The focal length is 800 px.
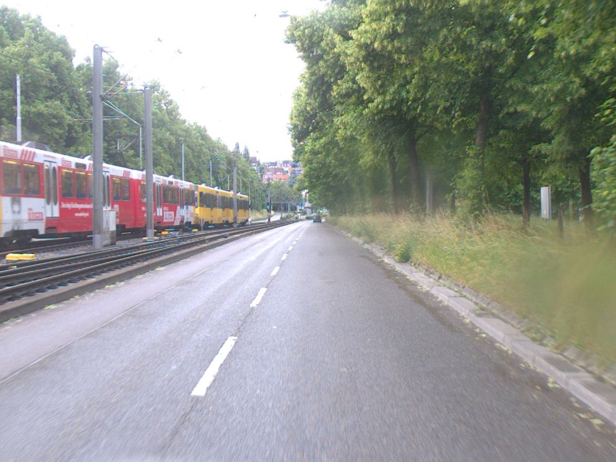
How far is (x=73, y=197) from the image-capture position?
109ft

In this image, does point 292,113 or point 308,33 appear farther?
point 292,113

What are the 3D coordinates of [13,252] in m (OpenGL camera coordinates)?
(-9.22, -0.62, -25.44)

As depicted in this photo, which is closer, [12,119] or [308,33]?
[308,33]

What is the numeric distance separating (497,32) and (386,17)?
253 cm

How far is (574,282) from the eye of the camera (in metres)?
9.63

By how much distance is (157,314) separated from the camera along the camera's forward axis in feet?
38.1

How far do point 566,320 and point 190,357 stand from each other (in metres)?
3.91

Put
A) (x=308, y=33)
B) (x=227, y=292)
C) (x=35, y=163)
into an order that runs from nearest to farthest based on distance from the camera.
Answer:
(x=227, y=292) → (x=308, y=33) → (x=35, y=163)

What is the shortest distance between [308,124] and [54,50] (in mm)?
38989

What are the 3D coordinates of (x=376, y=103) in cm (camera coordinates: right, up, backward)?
(221, 391, -2566)

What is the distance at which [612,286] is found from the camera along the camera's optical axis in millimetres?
8029

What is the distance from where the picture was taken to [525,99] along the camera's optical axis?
59.7ft

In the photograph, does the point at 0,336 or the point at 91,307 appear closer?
the point at 0,336

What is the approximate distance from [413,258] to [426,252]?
2200 millimetres

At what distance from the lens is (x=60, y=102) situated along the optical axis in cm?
6277

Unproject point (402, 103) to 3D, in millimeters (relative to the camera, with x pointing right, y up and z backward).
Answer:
(3069, 3933, -25818)

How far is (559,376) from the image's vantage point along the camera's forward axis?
7220mm

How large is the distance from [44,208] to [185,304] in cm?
1885

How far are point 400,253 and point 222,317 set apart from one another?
447 inches

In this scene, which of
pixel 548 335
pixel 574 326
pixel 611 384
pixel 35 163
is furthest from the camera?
pixel 35 163

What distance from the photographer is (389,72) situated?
68.2ft

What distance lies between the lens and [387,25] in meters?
17.4
